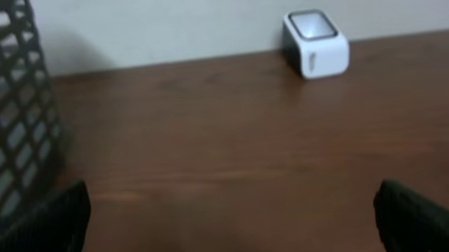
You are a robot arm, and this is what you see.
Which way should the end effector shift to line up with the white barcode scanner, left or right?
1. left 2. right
2
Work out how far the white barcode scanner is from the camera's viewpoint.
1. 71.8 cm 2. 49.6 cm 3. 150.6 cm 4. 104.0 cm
2
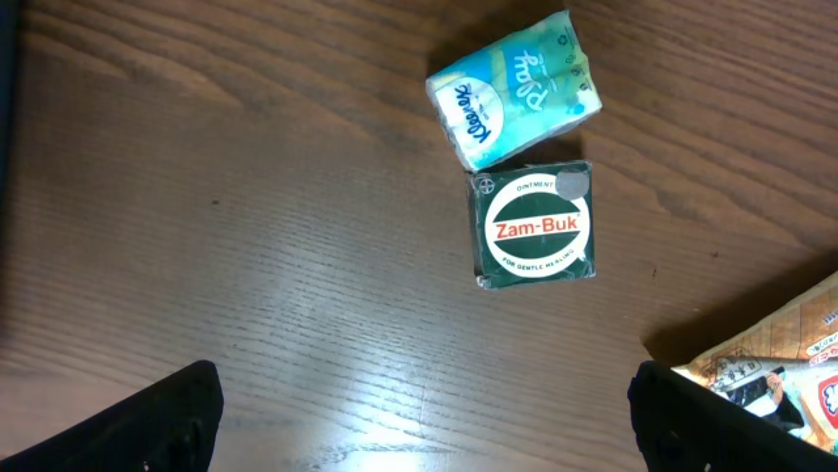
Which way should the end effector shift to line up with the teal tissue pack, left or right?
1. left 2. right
2
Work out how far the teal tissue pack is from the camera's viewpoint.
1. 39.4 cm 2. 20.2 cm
2
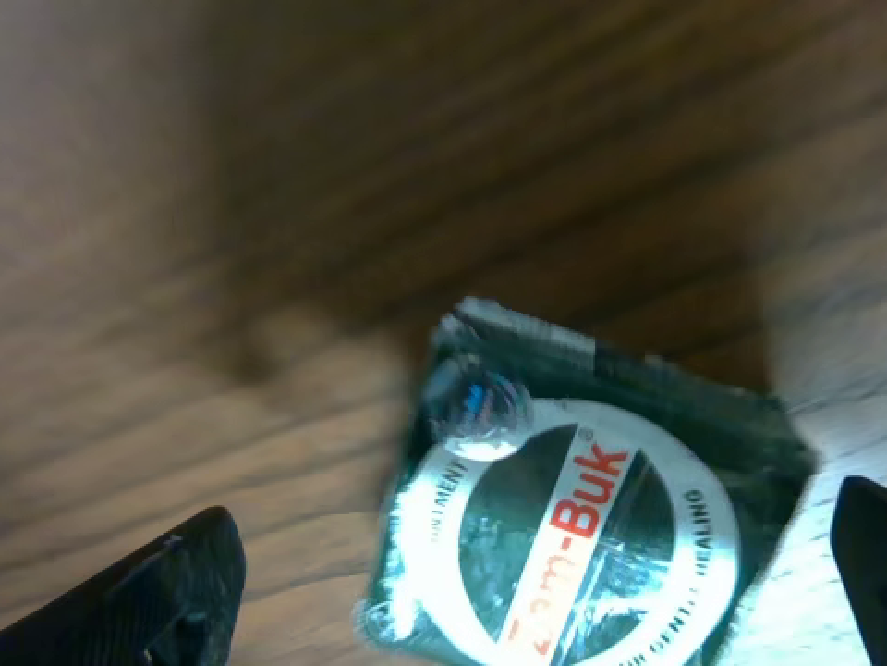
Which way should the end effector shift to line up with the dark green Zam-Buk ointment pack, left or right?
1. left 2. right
2
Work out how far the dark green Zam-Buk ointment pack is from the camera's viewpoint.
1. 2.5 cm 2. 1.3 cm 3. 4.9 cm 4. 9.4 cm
4
